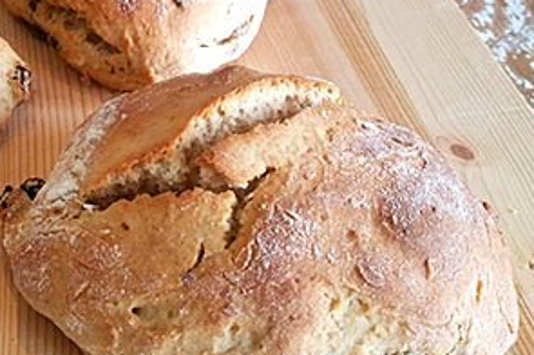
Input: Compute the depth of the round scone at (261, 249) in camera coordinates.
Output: About 0.310 meters.
